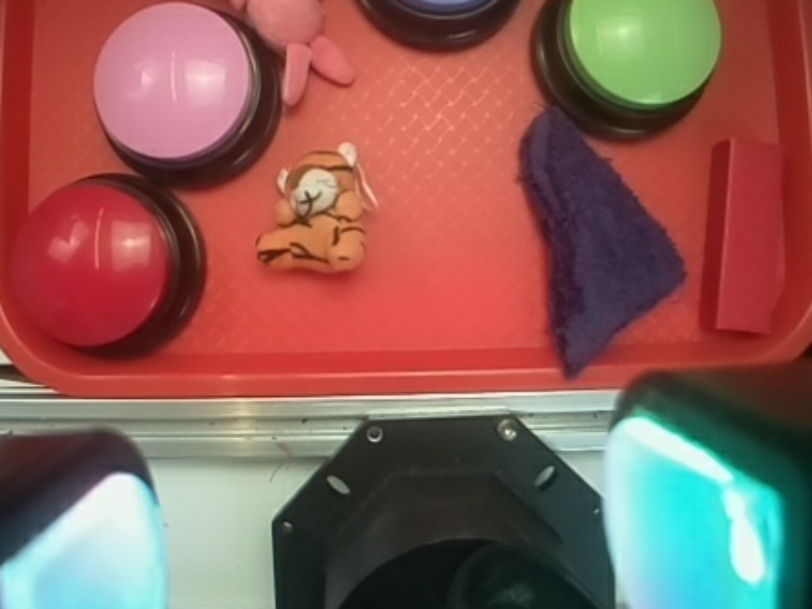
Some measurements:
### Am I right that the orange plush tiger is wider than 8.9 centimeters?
no

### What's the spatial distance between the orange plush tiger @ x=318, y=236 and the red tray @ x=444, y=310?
7.2 centimeters

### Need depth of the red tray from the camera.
28.8 centimeters

